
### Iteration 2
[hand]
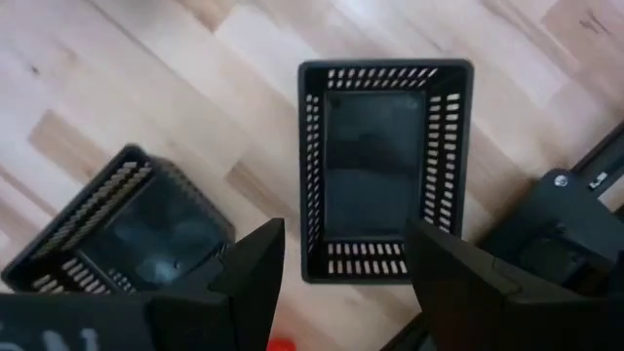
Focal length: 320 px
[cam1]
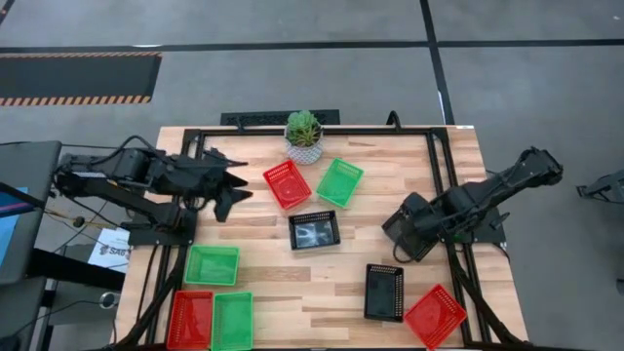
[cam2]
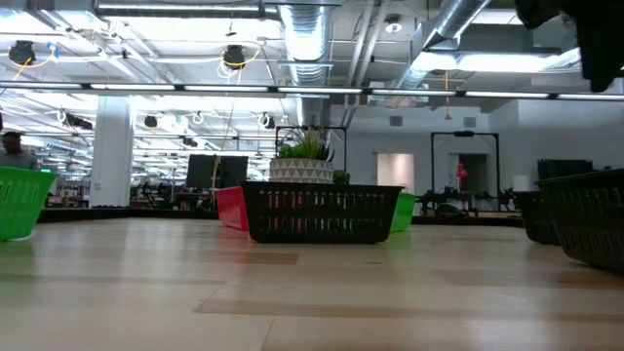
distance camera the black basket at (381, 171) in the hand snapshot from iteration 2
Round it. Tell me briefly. Somewhere near 0.28 m.

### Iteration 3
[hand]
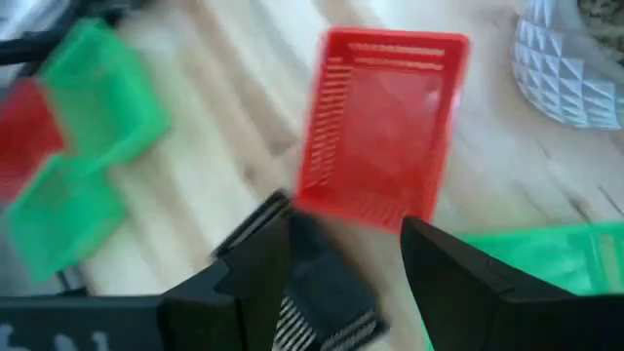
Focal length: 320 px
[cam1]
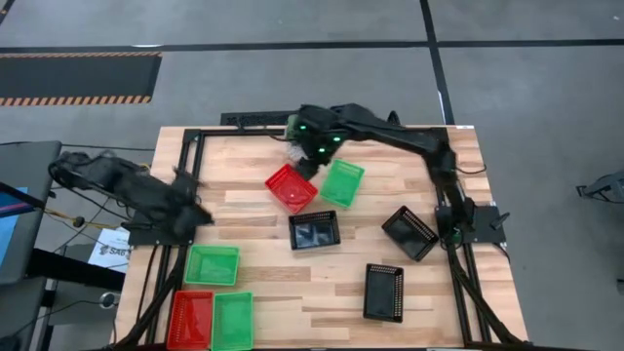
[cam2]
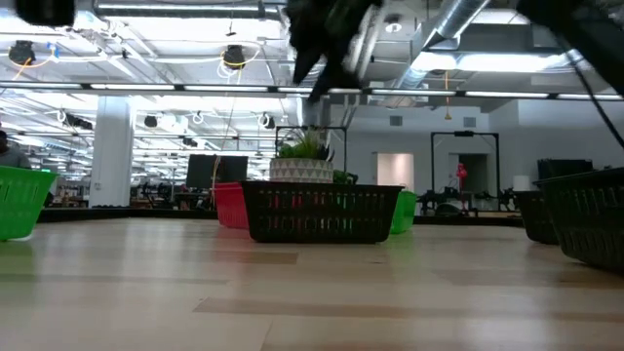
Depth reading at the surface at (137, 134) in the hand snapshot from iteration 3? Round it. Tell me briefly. 0.37 m, roughly.
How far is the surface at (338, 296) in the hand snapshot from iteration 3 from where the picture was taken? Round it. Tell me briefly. 0.33 m or so.
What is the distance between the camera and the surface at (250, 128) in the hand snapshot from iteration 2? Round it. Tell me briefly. Its depth is about 0.27 m.
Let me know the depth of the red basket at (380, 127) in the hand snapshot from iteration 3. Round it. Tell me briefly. Looks like 0.31 m.
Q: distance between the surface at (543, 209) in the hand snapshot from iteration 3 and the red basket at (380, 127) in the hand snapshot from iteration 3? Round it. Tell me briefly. Approximately 0.16 m.
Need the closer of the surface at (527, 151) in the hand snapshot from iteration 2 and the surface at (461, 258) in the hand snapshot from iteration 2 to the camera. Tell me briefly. That's the surface at (461, 258) in the hand snapshot from iteration 2.
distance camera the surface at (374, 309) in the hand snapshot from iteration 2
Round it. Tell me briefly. Estimated at 0.31 m.
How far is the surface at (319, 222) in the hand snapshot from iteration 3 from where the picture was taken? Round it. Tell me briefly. Depth: 0.34 m.
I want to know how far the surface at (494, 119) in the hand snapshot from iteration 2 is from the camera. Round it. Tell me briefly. I'd say 0.27 m.
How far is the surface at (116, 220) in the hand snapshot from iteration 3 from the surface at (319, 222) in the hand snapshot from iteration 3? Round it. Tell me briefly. Around 0.29 m, point to point.
